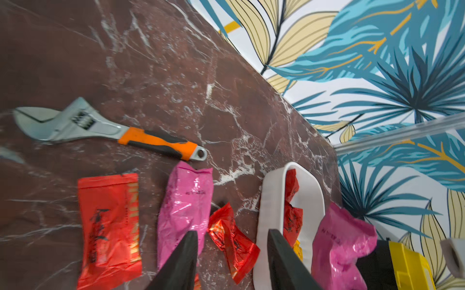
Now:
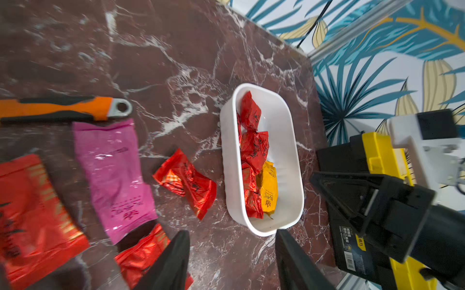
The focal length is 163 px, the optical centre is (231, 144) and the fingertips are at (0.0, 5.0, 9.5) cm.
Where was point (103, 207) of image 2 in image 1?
[166, 239]
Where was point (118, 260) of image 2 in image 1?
out of view
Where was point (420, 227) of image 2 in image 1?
out of view
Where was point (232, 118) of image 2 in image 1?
[281, 189]
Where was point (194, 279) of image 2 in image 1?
out of view
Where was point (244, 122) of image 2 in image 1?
[286, 194]
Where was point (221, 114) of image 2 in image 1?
[265, 180]
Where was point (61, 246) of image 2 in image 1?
[122, 265]
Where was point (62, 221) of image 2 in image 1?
[133, 241]
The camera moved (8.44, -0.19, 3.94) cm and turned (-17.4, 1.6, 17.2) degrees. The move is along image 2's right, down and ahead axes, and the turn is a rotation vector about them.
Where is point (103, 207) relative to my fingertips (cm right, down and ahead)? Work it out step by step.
In image 1: (166, 239)
Lens distortion: small
With the camera's turn undone = (166, 239) rotated by (17.4, -1.6, -17.2) degrees = (190, 195)
Parallax in x = 190 - 103 = 87 px
Pixels from centre = 190 - 231 = -41 px
Depth = (focal length * move right - pixels from centre * move ahead) / parallax = (163 * 8.44 - (-41) * 3.94) / 87 = (1375.72 - (-161.54)) / 87 = 1537.26 / 87 = 17.7 cm
Right of the camera ~ -14.0 cm
Down from the camera ~ 6.5 cm
Offset = (right, down, depth) - fingertips = (-14.0, 6.5, 17.7) - (0.0, 5.0, 9.5) = (-14.0, 1.5, 8.2) cm
Between the fingers? no
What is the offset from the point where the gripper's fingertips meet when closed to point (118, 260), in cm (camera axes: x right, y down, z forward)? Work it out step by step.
In image 1: out of view, so can't triangulate
Estimated depth ~ 18.2 cm
Right of the camera ~ -12.8 cm
Down from the camera ~ 12.2 cm
Offset = (right, down, depth) - fingertips = (-12.8, 12.2, 18.2) - (0.0, 5.0, 9.5) = (-12.8, 7.2, 8.7) cm
Between the fingers? no
